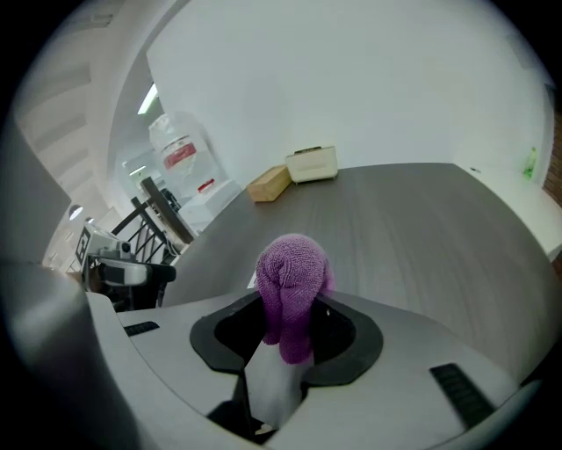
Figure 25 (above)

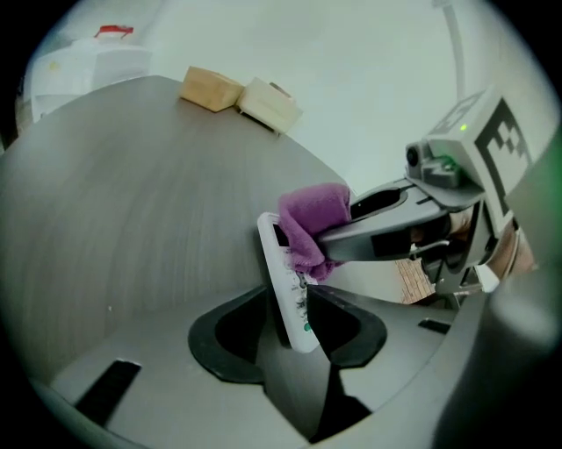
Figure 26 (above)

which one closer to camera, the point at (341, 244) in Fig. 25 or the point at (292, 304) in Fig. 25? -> the point at (292, 304) in Fig. 25
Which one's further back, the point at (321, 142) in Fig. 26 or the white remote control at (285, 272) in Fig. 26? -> the point at (321, 142) in Fig. 26
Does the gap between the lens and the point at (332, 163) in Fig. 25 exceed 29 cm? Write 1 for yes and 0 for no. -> 1
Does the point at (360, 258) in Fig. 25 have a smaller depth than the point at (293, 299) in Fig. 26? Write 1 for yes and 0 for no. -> 0
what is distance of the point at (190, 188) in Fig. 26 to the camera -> 11.6 cm
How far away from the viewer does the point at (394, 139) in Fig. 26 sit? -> 66.1 cm
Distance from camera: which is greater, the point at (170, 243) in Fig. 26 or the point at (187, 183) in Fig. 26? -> the point at (187, 183) in Fig. 26
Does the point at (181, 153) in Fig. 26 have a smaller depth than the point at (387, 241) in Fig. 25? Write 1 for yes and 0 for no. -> 1
